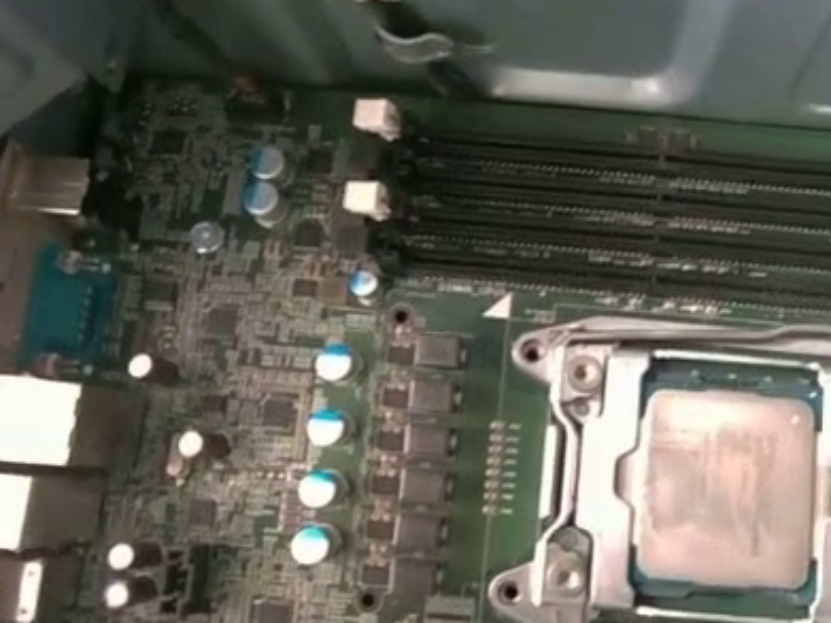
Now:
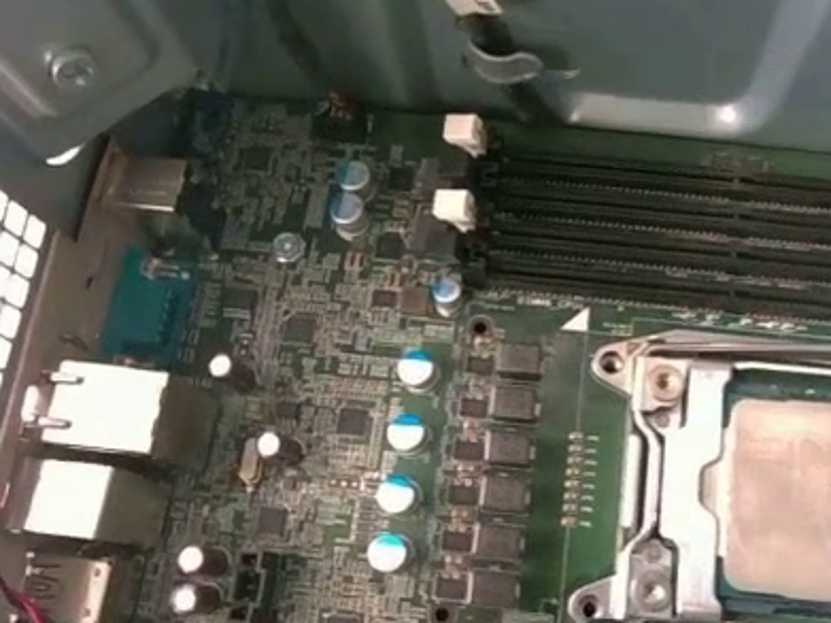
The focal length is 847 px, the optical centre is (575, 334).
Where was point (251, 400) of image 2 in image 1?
[177, 394]
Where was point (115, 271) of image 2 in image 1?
[29, 270]
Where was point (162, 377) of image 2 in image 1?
[75, 388]
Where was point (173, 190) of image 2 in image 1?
[77, 191]
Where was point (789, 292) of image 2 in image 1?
[713, 276]
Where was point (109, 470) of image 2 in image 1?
[29, 480]
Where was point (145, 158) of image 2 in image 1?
[47, 157]
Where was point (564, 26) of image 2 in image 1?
[471, 6]
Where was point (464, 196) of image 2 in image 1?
[375, 188]
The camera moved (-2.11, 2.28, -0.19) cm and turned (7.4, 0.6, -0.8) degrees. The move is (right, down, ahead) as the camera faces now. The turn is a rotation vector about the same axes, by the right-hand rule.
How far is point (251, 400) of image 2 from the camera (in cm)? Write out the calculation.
In image 1: (177, 394)
Lens distortion: small
Without the rotation = (177, 394) rotated by (-7.4, -0.6, 0.8) degrees = (157, 500)
Disparity in y = 500 − 400 = 100 px
Pixels from centre = 500 − 334 = 166 px
Depth = (focal length × move down − pixels from centre × move ahead) ÷ disparity = (847 × 2.28 − 166 × (-0.19)) ÷ 100 = (1931.16 − (-31.54)) ÷ 100 = 1962.7 ÷ 100 = 19.6 cm
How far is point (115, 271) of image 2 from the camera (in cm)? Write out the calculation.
In image 1: (29, 270)
Lens distortion: small
Without the rotation = (29, 270) rotated by (-7.4, -0.6, 0.8) degrees = (18, 372)
Disparity in y = 372 − 271 = 101 px
Pixels from centre = 372 − 334 = 38 px
Depth = (focal length × move down − pixels from centre × move ahead) ÷ disparity = (847 × 2.28 − 38 × (-0.19)) ÷ 101 = (1931.16 − (-7.22)) ÷ 101 = 1938.38 ÷ 101 = 19.2 cm
